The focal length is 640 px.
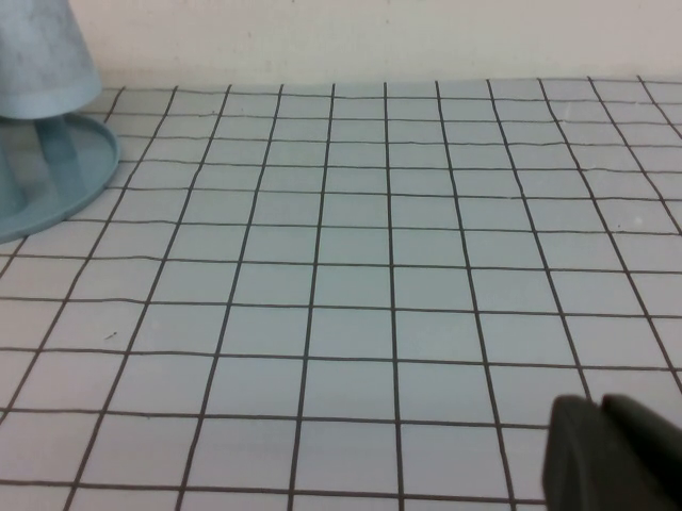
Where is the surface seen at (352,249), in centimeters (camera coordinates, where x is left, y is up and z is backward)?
(-1.2, 0.8, -39.4)

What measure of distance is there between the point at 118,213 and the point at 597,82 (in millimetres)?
417

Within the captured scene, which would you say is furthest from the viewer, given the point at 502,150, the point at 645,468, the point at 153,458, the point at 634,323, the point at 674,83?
the point at 674,83

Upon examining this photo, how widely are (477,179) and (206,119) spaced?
0.216 m

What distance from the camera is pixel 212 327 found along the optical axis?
34.3cm

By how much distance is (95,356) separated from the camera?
327 millimetres

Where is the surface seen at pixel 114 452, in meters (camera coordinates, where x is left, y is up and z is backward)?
(0.096, -0.084, -0.286)

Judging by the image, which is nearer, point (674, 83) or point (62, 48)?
point (62, 48)

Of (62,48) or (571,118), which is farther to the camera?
(571,118)

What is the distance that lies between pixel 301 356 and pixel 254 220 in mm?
118

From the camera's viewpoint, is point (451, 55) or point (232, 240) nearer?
point (232, 240)

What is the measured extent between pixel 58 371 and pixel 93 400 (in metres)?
0.028

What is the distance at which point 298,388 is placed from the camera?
313 millimetres

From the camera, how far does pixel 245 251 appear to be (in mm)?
390

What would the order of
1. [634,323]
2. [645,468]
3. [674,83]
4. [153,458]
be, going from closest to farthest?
1. [645,468]
2. [153,458]
3. [634,323]
4. [674,83]

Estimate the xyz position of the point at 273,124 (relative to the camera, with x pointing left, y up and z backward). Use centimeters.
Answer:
(4.7, 11.0, -50.7)

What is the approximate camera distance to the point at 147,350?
330mm

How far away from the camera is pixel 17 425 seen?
295 millimetres

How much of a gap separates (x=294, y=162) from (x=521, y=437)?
0.841 feet

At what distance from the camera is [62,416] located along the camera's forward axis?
299 mm

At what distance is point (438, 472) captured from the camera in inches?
11.06

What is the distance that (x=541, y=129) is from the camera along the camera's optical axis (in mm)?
506

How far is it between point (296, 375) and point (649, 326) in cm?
19.2
